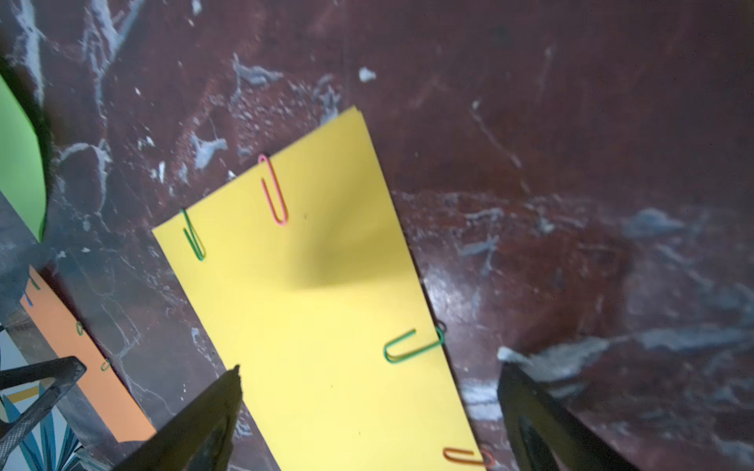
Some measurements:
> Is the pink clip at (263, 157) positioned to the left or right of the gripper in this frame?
left
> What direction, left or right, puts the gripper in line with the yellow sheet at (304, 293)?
left
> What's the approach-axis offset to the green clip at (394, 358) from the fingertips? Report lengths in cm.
1.7
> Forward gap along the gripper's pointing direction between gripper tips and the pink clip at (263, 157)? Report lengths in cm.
4.8
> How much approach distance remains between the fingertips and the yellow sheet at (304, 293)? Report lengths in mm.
36
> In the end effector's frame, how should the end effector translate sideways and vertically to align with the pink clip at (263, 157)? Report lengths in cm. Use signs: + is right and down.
[-4.5, -6.5]
